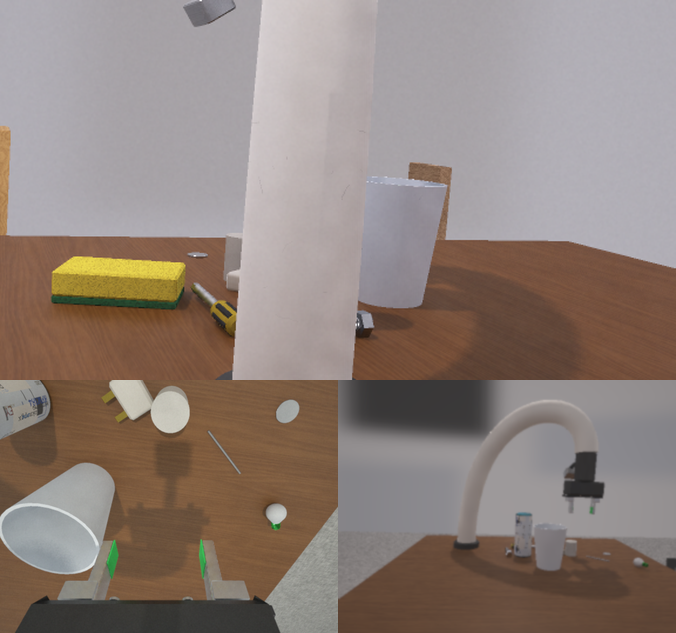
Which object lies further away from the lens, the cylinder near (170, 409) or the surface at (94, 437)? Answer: The surface at (94, 437)
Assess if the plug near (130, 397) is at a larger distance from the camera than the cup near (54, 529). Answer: No
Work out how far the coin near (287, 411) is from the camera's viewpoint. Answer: 8.9 in
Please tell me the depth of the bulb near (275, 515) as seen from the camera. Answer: 10.9 in
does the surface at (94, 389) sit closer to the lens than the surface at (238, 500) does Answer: Yes
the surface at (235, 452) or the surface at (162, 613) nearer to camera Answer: The surface at (162, 613)
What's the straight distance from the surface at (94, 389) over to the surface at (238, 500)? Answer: 8.8 in
